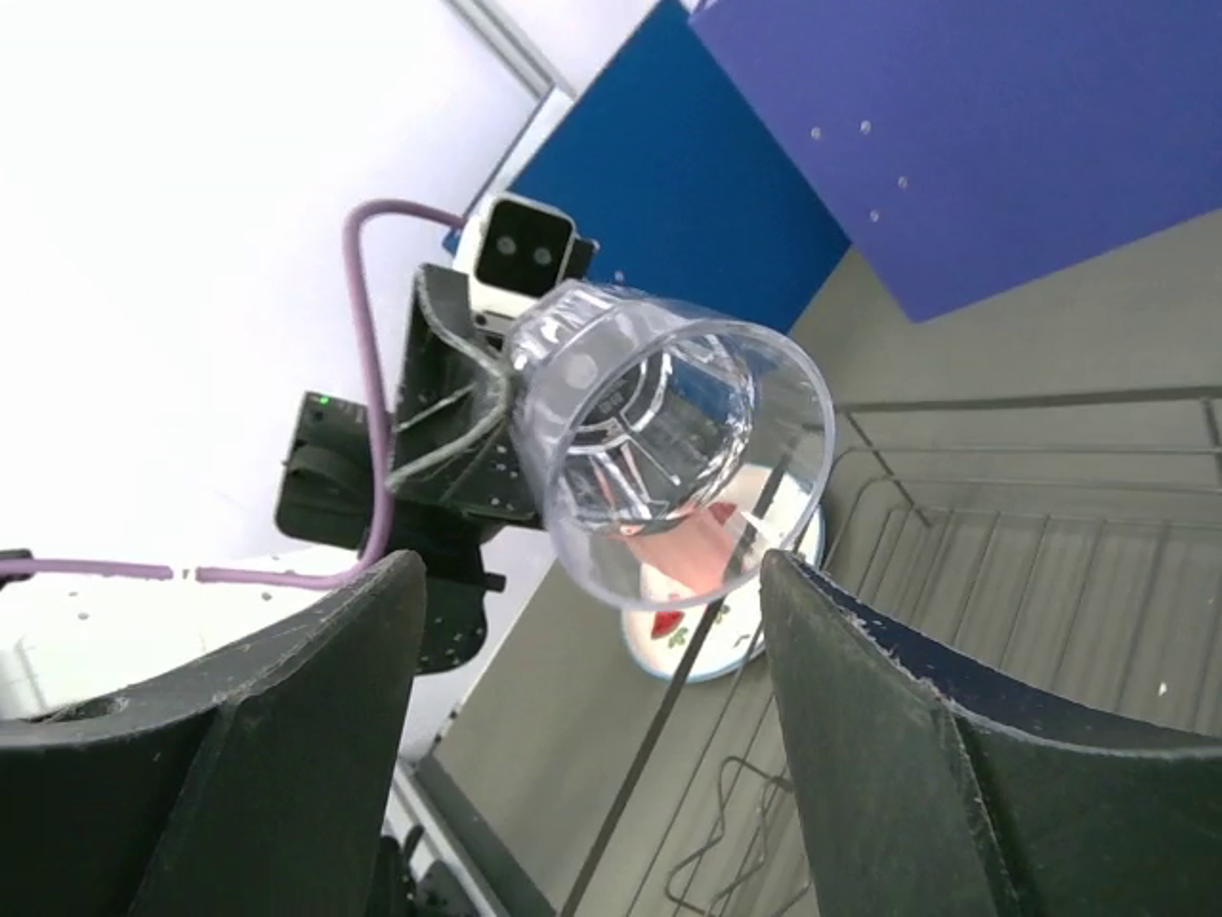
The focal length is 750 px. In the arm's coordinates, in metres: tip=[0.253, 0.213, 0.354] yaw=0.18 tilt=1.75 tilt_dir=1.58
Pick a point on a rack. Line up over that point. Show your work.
Rack: at (1045, 539)
Going straight down, the gripper lands: below the picture
Offset right in the picture ≈ 0.073 m
Offset up in the picture ≈ 0.229 m
Picture right, in the arm's axes = (cos(yaw), sin(yaw)) = (cos(0.18), sin(0.18)) = (0.984, 0.179)
Picture up, in the arm's axes = (-sin(yaw), cos(yaw)) = (-0.179, 0.984)
Move = offset right × picture right + offset up × picture up = 0.073 × (0.984, 0.179) + 0.229 × (-0.179, 0.984) = (0.031, 0.238) m
Goal = tip + move = (0.253, 0.213) + (0.031, 0.238) = (0.284, 0.451) m
Distance to move = √(0.031² + 0.238²) = 0.240 m
Lined up before moving (within 0.02 m)? 0.240 ≥ 0.02, so no
